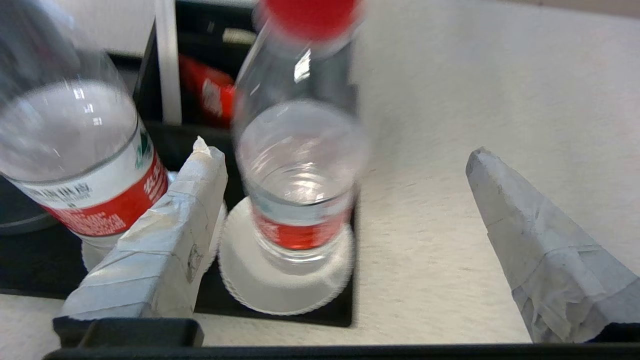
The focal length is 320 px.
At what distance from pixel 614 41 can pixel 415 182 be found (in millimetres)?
448

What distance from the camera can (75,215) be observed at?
0.165m

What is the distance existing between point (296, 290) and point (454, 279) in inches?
5.53

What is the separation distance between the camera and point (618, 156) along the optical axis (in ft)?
1.230

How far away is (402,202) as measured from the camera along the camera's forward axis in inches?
12.36

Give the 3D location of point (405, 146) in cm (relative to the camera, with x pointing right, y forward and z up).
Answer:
(9.1, 35.0, 3.7)

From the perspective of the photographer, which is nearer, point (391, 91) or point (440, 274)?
point (440, 274)

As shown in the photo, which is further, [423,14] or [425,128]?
[423,14]

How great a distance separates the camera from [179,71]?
26.8 centimetres

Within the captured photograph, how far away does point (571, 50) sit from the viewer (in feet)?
1.536

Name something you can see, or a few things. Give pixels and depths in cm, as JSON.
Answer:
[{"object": "red sachet", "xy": [205, 97], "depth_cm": 26.5}]

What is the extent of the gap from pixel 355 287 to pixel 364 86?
0.785 ft

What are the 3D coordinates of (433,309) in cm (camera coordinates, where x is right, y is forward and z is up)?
(9.4, 26.7, -10.8)

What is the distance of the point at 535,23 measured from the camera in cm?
49.4

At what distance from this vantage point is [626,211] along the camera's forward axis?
1.094ft

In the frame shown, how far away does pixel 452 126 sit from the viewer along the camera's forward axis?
0.372 m

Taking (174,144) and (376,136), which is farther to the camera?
(376,136)

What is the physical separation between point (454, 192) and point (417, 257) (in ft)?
0.273
